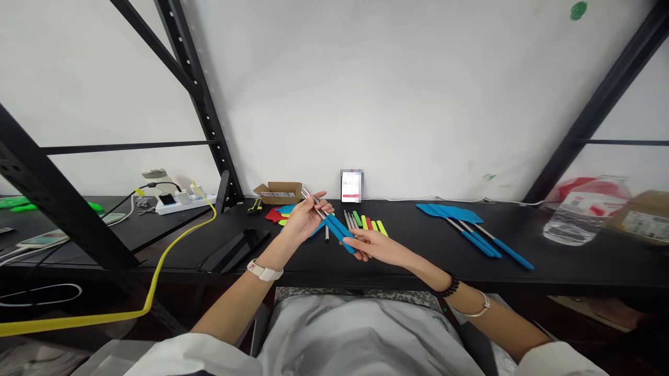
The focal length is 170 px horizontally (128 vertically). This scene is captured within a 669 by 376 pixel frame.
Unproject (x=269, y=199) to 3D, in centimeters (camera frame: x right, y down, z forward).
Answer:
(-25.5, 5.5, 61.7)

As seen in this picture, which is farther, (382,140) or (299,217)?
(382,140)

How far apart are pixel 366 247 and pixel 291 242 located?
122 millimetres

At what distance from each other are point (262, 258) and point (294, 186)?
440 millimetres

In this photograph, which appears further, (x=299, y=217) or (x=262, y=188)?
(x=262, y=188)

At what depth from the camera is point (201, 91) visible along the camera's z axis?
0.48 metres

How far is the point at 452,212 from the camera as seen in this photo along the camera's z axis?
54.3 cm

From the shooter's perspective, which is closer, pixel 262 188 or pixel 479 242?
pixel 479 242

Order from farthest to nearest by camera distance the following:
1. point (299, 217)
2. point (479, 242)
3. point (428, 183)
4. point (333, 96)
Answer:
point (428, 183) > point (333, 96) > point (479, 242) > point (299, 217)

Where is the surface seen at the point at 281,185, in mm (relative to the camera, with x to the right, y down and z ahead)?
(-229, -16, 670)

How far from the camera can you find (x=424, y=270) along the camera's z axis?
0.25 metres

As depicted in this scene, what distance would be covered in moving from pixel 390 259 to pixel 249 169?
0.63 metres

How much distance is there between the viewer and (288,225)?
278 millimetres

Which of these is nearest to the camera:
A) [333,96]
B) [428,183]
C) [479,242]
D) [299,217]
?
[299,217]

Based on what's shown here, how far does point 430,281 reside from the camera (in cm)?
24.5

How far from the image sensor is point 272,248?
0.27m

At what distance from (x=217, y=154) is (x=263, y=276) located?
58.4 cm

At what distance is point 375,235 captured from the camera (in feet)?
0.92

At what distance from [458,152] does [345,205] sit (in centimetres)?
47.2

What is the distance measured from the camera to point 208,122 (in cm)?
53.8

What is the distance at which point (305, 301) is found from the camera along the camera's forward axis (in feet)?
1.32

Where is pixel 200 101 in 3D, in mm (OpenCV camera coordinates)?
(-410, -344, 497)

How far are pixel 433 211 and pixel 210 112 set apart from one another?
824 mm
